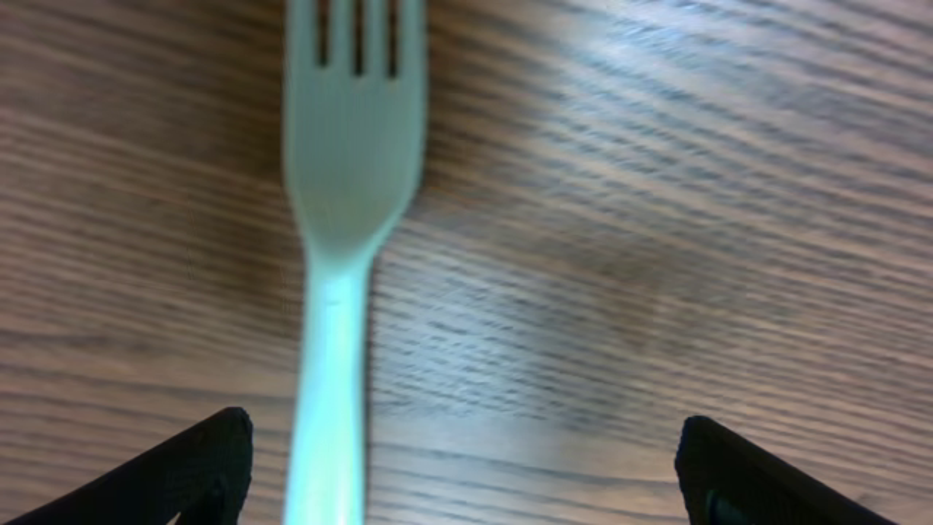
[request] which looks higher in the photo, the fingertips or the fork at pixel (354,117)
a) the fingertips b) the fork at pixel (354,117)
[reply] b)
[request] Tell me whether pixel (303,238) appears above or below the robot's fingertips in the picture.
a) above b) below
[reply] a)
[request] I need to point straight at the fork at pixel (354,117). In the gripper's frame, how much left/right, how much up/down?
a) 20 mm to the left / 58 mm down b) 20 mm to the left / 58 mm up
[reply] b)
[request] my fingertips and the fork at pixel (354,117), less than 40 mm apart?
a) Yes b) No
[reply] b)
